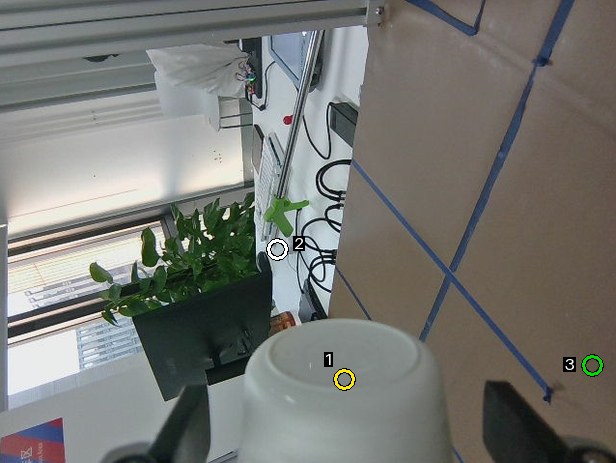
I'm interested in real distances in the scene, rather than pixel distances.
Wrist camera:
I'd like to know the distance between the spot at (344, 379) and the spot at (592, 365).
343mm or so.
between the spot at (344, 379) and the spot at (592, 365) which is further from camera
The spot at (592, 365) is farther.
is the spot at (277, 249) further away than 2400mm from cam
No.
